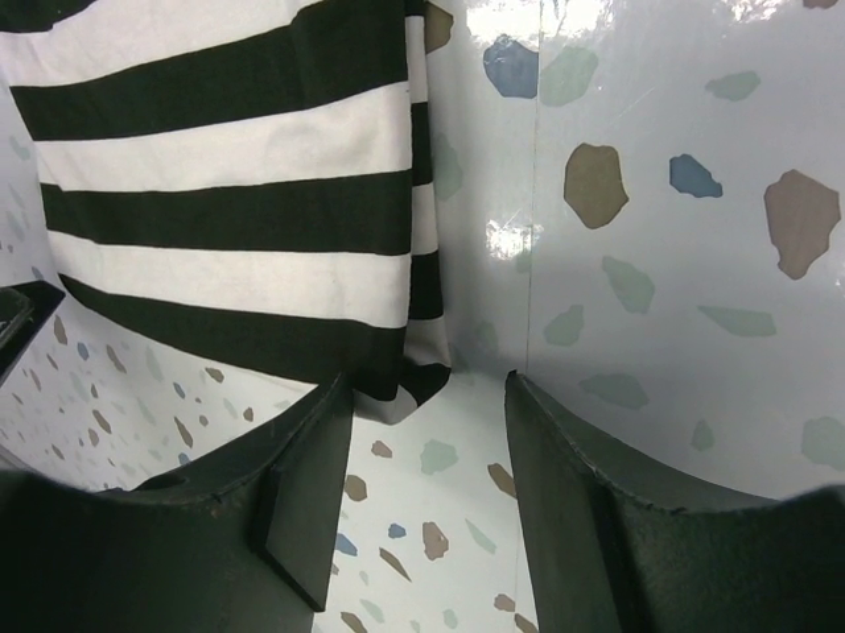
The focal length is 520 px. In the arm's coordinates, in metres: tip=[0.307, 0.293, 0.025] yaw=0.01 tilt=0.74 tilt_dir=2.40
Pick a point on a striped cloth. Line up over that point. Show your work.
Striped cloth: pixel (235, 148)
Going straight down, the gripper lands at: (449, 370)
Error right in the picture ~ -0.065 m
Error up in the picture ~ 0.063 m
Picture right, in the arm's axes = (cos(yaw), sin(yaw)) = (cos(0.01), sin(0.01)) = (1.000, 0.010)
Picture up, in the arm's axes = (-sin(yaw), cos(yaw)) = (-0.010, 1.000)
Move = error right * picture right + error up * picture up = -0.065 * (1.000, 0.010) + 0.063 * (-0.010, 1.000) = (-0.066, 0.062) m
New position = tip + move = (0.307, 0.293) + (-0.066, 0.062) = (0.241, 0.355) m
Distance to move = sqrt((-0.066)**2 + 0.062**2) = 0.091 m
Lined up before the move (within 0.02 m)? 0.091 >= 0.02, so no
